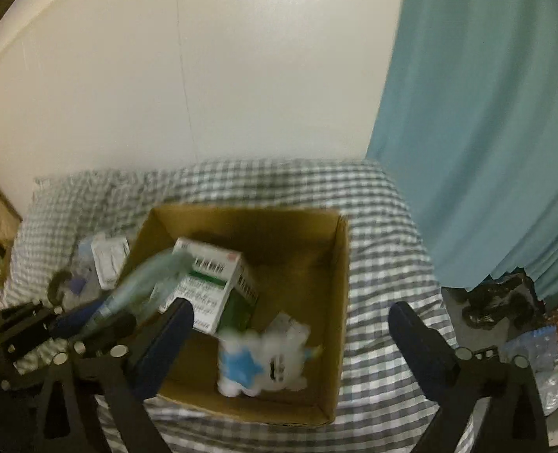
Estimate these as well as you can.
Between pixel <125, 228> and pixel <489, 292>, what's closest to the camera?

pixel <125, 228>

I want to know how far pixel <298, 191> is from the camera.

36 cm

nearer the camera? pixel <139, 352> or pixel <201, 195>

pixel <139, 352>

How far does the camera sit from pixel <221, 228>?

25 cm

